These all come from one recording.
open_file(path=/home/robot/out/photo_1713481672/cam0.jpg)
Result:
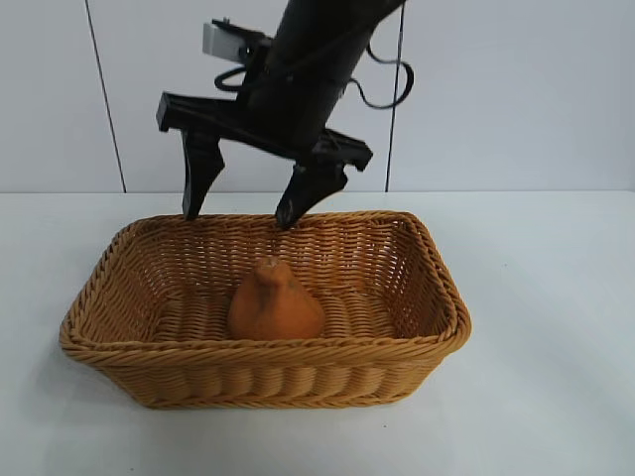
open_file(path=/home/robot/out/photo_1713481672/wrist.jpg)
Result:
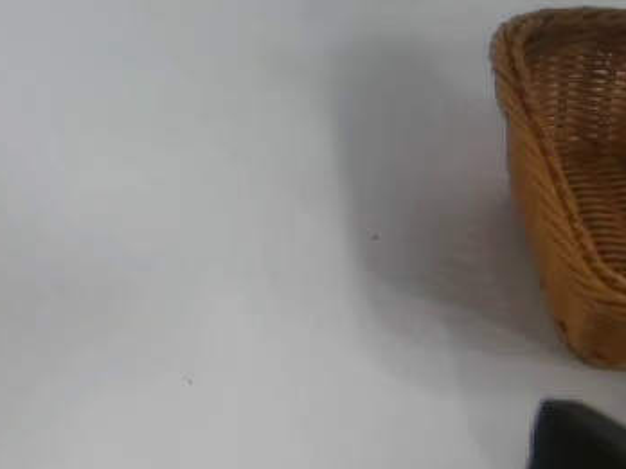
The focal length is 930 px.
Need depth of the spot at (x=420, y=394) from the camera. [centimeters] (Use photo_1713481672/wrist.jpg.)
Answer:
42.7 cm.
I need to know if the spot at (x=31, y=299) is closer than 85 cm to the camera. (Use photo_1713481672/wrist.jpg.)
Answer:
Yes.
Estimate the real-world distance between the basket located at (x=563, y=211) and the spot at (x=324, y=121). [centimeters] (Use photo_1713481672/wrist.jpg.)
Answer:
18.1 cm.
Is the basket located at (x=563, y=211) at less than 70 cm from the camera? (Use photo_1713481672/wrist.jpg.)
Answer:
Yes.
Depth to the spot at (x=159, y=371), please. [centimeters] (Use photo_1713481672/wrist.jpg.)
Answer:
42.2 cm.
